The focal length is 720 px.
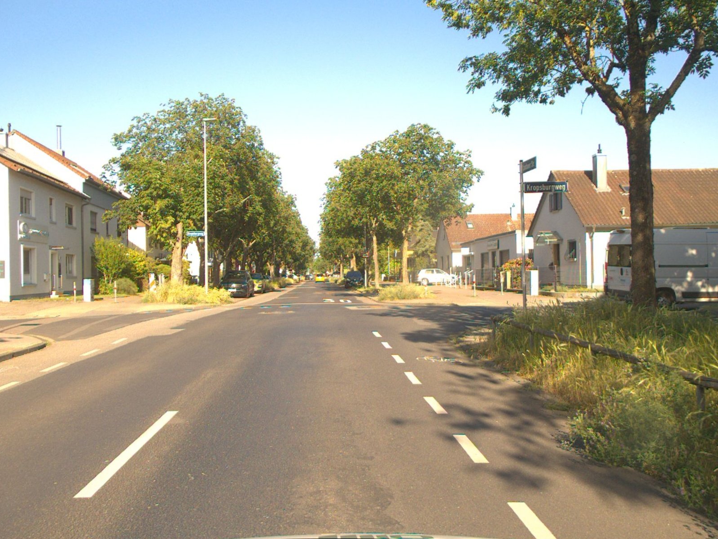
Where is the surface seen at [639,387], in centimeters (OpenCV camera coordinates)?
(239, 96, 625)

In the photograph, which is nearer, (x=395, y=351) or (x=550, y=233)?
(x=395, y=351)

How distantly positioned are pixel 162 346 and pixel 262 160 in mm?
33749

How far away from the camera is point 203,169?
125 feet

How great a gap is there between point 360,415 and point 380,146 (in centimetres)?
3024

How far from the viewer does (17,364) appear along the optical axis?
493 inches

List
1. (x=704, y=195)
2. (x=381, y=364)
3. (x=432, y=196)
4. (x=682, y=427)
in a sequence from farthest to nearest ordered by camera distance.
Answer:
(x=704, y=195)
(x=432, y=196)
(x=381, y=364)
(x=682, y=427)

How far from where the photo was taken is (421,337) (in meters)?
15.5

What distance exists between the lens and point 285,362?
452 inches

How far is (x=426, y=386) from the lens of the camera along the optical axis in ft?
30.9

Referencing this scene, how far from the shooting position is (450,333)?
652 inches

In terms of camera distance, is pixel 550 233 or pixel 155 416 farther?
pixel 550 233

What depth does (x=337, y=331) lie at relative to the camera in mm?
16276

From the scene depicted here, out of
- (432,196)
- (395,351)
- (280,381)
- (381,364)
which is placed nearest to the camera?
(280,381)

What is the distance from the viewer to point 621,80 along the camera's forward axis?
39.1 feet

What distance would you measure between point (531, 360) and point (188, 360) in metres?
5.47

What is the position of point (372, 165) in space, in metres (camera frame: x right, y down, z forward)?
(0.62, -4.76, 34.88)

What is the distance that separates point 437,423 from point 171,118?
4058cm

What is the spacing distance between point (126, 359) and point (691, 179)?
34092 mm

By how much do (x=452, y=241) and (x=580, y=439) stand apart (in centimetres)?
6255

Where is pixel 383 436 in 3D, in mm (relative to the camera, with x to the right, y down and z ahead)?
(217, 1431, 6547)

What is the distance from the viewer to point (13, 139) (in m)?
46.0

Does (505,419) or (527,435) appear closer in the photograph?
(527,435)
